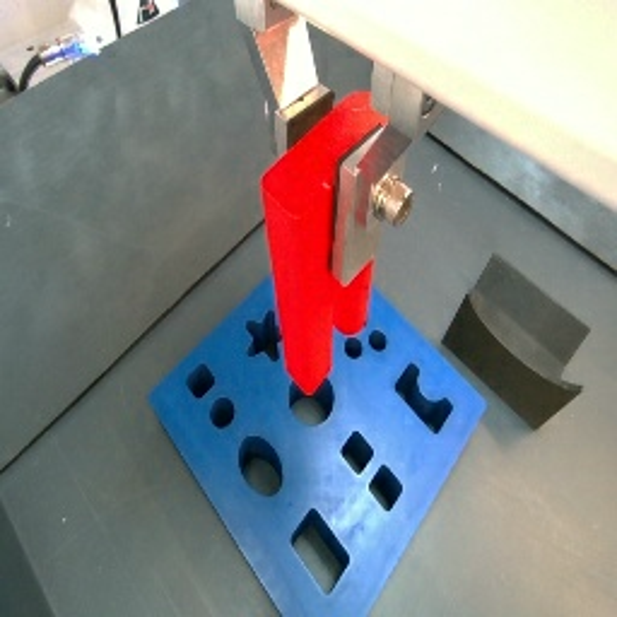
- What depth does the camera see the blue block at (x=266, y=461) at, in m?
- 0.370 meters.
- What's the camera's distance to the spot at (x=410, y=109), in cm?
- 10.3 centimeters.
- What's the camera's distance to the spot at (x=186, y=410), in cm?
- 34.3 centimeters.
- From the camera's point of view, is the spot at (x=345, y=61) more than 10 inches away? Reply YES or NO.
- YES.
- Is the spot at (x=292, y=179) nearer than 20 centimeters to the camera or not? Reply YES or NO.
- YES.
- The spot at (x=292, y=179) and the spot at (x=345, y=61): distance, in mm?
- 505 millimeters.
